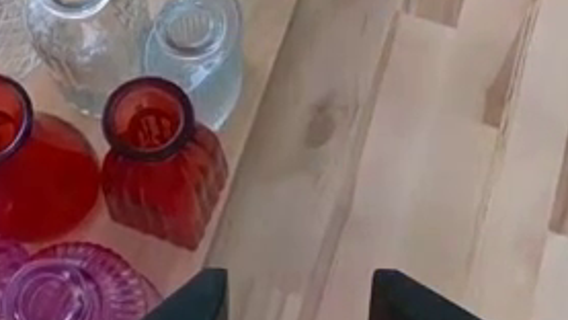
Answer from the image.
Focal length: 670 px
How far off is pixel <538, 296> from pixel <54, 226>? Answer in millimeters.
288 millimeters.
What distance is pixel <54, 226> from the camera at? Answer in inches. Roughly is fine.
13 inches.
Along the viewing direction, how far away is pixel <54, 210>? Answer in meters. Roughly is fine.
0.33 meters.
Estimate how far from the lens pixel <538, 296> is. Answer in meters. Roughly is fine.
0.41 meters.
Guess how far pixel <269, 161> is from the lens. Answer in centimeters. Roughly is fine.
43 centimeters.
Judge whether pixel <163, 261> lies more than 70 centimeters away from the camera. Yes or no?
No.
